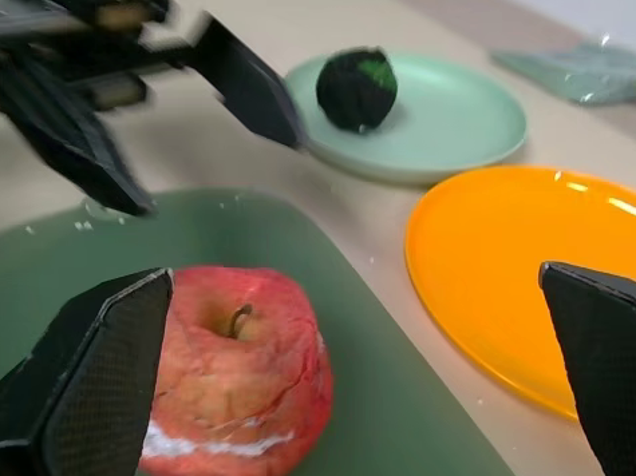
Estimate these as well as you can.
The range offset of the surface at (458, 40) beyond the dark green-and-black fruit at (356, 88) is 0.23 m.
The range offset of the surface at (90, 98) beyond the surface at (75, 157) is 0.04 m.
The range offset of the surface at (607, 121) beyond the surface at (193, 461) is 0.32 m.
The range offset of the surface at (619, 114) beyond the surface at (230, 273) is 0.30 m.
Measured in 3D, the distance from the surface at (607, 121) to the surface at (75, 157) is 0.47 m.
